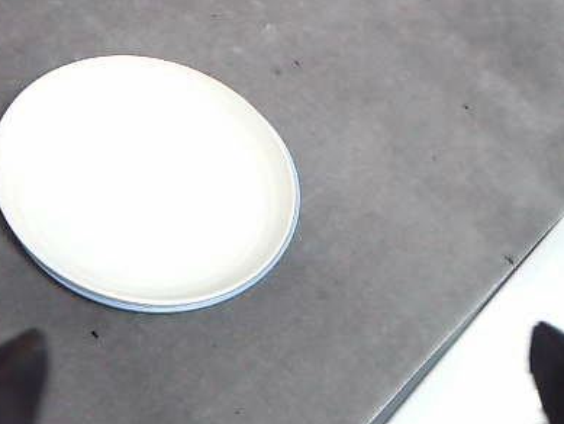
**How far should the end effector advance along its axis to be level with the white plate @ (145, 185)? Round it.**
Around 33cm

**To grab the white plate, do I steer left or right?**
Left

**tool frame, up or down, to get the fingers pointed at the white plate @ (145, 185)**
Down

